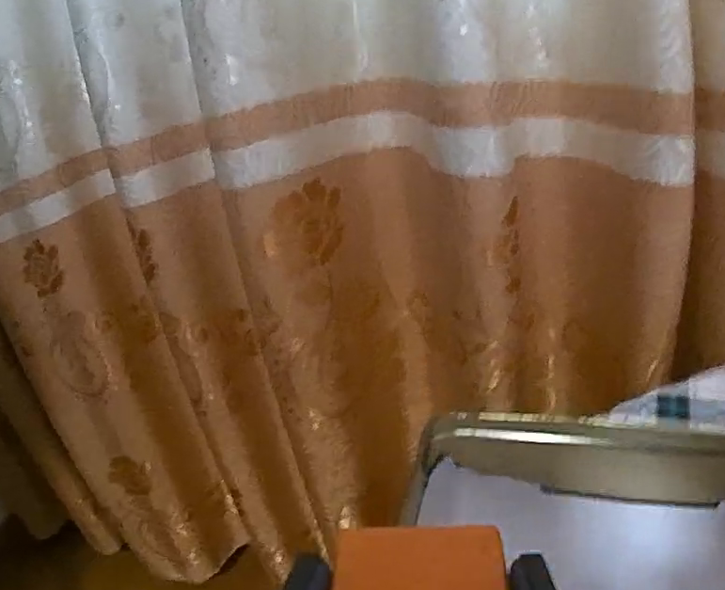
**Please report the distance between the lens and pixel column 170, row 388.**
Roughly 0.77 meters.

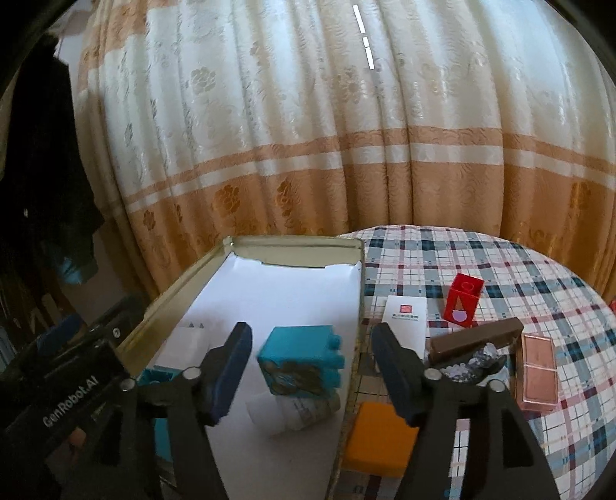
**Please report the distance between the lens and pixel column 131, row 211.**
Roughly 0.70 meters.

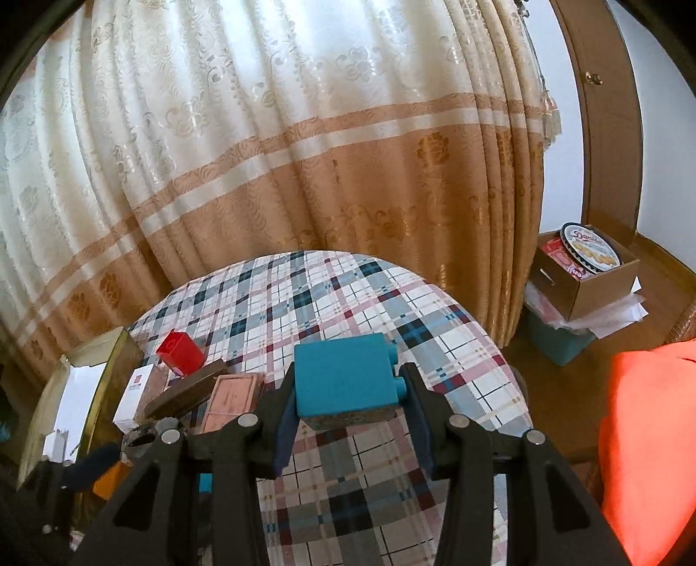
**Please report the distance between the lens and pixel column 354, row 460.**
Roughly 0.14 meters.

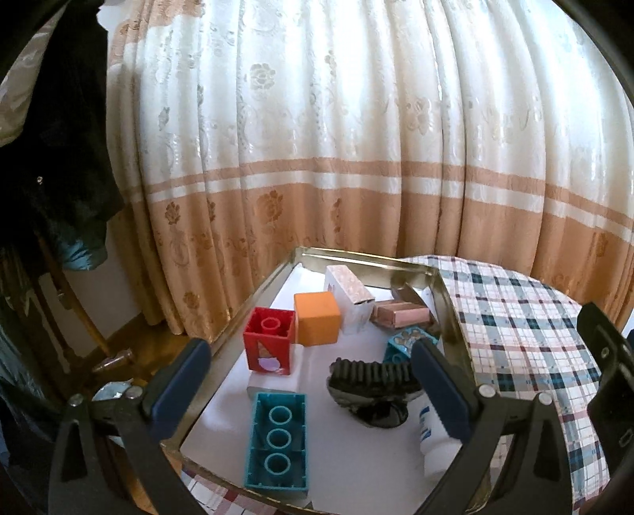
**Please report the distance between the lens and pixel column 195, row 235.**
Roughly 0.76 meters.

